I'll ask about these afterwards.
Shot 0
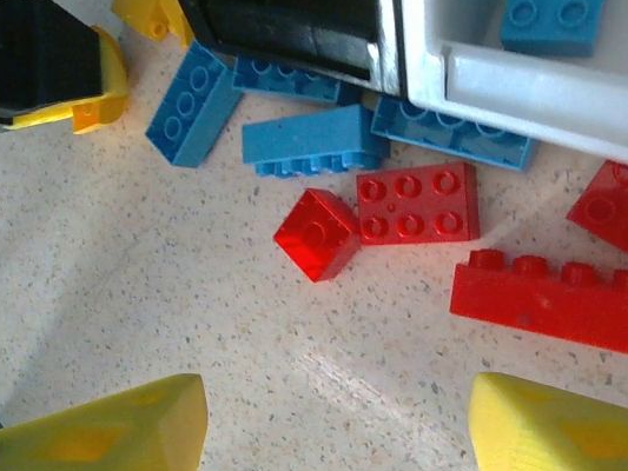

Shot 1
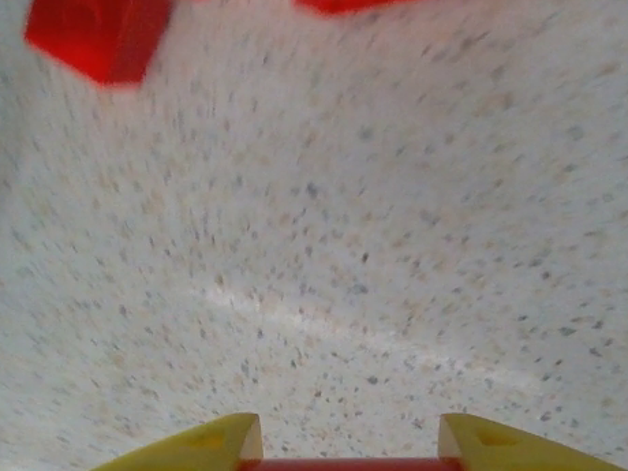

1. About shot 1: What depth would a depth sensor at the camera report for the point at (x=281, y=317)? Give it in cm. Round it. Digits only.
20
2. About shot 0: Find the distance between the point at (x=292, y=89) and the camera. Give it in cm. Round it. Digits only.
22
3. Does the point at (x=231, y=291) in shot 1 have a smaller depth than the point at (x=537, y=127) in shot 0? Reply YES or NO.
NO
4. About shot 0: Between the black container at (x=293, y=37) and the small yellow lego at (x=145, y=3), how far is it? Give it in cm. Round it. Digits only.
14
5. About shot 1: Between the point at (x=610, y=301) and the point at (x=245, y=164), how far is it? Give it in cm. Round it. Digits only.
13
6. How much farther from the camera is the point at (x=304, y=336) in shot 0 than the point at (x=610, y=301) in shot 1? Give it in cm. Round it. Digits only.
8
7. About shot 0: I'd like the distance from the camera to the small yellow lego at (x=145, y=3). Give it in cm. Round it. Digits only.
28
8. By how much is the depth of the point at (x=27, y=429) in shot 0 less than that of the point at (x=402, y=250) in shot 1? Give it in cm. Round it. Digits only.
11
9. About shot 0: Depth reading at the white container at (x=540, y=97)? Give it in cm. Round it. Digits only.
14
